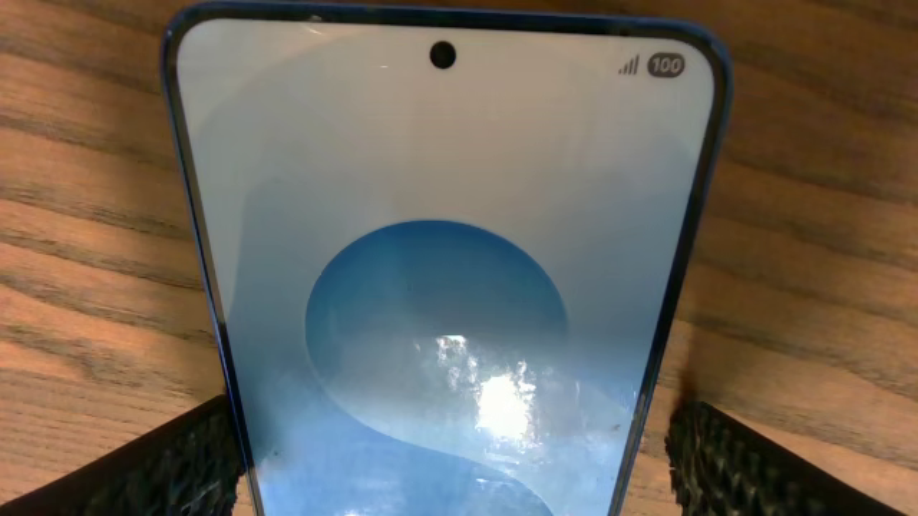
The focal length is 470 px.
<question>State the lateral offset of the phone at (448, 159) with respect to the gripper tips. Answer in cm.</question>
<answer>left: 0.1</answer>
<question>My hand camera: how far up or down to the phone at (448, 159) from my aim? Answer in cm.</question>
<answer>up: 5.5</answer>
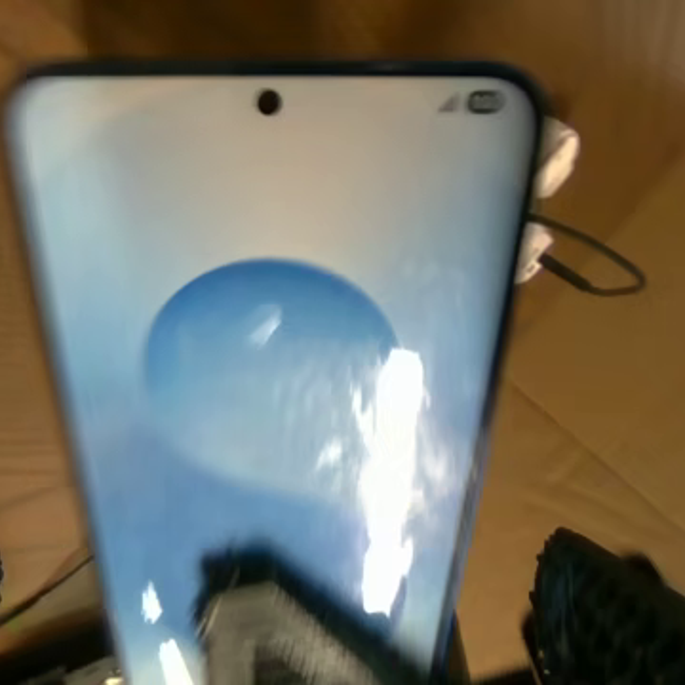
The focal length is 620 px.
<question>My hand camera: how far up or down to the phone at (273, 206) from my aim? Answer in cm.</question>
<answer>up: 5.1</answer>
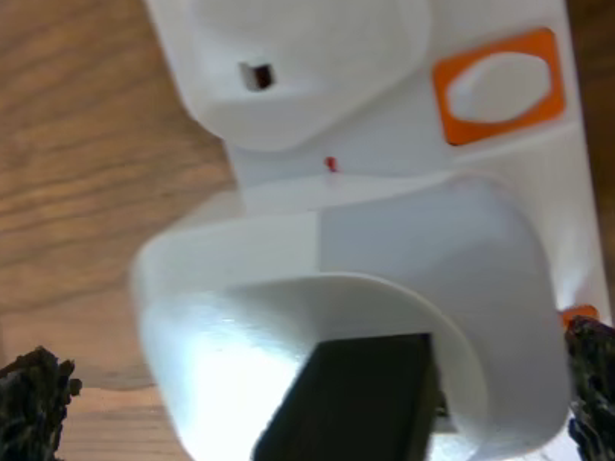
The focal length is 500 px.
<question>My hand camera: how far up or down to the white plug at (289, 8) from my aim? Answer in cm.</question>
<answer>up: 6.5</answer>
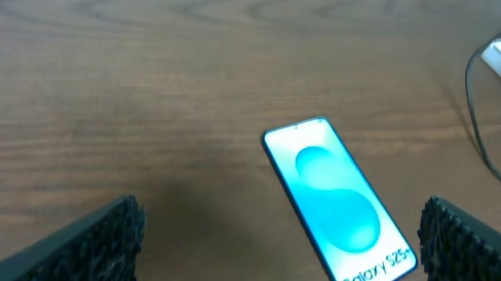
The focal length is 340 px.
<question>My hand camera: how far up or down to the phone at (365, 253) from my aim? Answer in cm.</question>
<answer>down: 15.3</answer>
